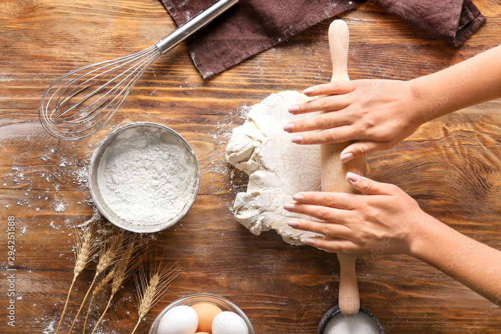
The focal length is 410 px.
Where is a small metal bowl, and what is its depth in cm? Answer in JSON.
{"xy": [95, 185], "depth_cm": 58.0}
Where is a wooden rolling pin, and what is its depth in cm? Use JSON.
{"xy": [340, 170], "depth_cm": 52.9}
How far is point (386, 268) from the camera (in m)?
0.628
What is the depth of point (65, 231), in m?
0.608
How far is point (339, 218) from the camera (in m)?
0.521
